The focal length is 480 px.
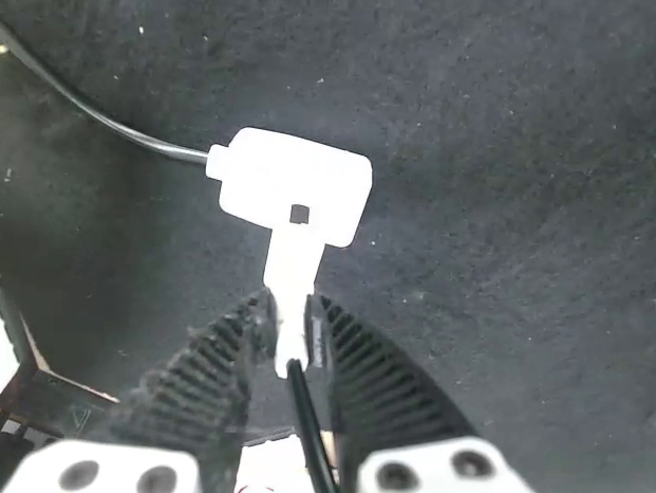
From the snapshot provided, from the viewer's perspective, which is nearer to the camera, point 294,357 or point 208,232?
point 294,357

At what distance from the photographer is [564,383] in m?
0.23

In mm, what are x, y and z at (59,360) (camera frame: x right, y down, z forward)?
(-134, 57, 239)

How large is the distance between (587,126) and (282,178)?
0.10 m

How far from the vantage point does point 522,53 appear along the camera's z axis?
14.9 centimetres

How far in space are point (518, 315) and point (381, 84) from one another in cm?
11.8

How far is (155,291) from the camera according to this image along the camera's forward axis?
0.21 m

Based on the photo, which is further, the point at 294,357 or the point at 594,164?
the point at 594,164

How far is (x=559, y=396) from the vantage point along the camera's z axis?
0.24m

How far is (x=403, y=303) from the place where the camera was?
20.9 centimetres

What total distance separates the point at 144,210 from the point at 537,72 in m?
0.15

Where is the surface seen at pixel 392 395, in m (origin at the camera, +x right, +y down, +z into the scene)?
(0.012, 0.029, 0.094)

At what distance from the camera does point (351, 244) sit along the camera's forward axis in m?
0.19

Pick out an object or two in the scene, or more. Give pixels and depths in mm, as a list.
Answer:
- white two-prong plug [291,271]: 139 mm
- white outlet socket [295,186]: 159 mm

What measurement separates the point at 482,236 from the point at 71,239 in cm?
16.7

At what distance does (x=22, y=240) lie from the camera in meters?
0.20

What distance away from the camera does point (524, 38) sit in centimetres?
14.7

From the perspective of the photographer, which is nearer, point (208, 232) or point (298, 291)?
point (298, 291)
